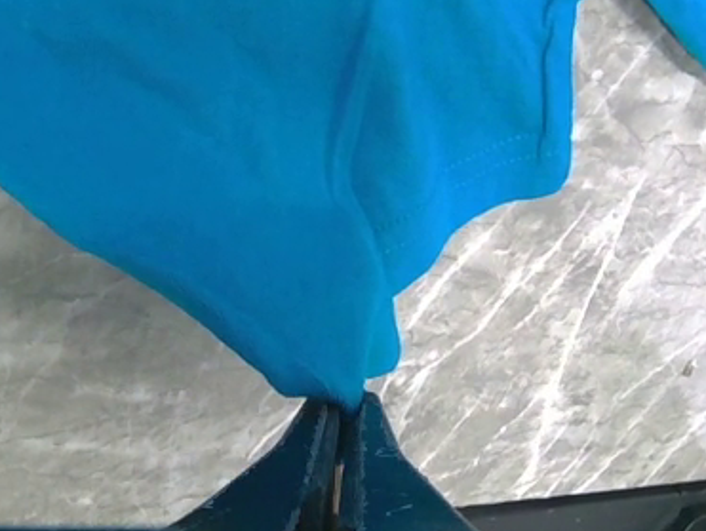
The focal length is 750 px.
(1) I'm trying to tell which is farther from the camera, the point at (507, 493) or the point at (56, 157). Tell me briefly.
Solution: I think the point at (507, 493).
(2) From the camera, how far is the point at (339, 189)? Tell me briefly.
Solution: 19.5 cm.
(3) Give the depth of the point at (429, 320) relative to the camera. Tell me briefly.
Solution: 24.4 cm.
